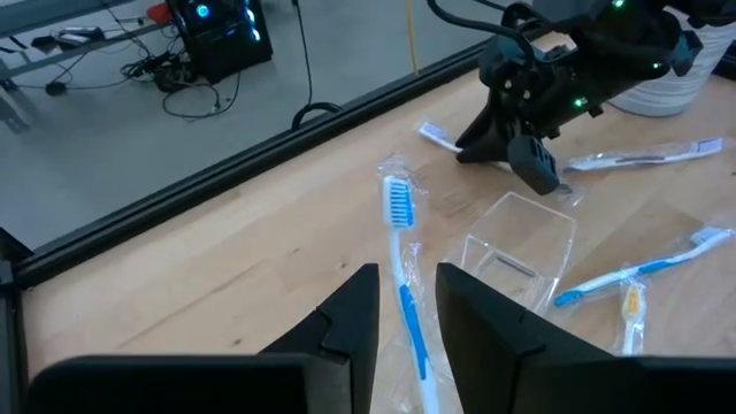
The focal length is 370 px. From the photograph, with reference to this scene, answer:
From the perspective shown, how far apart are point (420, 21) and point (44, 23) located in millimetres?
2173

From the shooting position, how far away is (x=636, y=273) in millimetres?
318

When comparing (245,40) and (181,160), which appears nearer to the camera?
(181,160)

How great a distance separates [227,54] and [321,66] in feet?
1.860

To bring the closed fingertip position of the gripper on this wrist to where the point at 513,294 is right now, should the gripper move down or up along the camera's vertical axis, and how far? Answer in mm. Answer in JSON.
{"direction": "down", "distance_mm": 53}

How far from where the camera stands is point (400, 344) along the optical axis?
29.4 centimetres

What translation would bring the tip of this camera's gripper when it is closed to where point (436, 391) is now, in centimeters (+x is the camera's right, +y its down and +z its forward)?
(3.8, 11.3, 16.1)

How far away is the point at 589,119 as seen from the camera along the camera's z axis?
466 mm

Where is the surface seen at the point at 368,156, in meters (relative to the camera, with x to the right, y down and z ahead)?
(-0.003, -0.064, 0.445)

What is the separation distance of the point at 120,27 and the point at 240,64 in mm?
770

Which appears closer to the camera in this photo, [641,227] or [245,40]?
[641,227]

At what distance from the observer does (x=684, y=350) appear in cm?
27.7

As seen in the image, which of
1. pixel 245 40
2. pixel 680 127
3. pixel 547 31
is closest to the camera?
pixel 680 127

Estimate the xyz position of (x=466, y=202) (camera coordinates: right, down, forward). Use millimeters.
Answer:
(99, -8, 388)

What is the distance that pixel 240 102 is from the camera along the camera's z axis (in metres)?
2.087

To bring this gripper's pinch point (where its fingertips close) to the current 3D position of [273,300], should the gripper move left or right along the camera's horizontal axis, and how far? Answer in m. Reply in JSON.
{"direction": "left", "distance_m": 0.096}

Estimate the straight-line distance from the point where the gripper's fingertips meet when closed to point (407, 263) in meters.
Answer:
0.236

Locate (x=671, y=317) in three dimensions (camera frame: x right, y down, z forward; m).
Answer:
(0.239, 0.086, 0.294)

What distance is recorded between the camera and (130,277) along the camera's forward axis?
35.4 centimetres

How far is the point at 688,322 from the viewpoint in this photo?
29.1cm

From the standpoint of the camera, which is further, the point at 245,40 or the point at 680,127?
the point at 245,40

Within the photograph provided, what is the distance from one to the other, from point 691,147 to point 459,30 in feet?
7.702

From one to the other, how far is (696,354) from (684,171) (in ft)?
0.702

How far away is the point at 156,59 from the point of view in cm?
234.4

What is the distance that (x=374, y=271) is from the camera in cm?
9.9

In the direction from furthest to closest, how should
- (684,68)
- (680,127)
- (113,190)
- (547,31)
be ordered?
(113,190) → (547,31) → (680,127) → (684,68)

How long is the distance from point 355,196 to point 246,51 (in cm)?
225.8
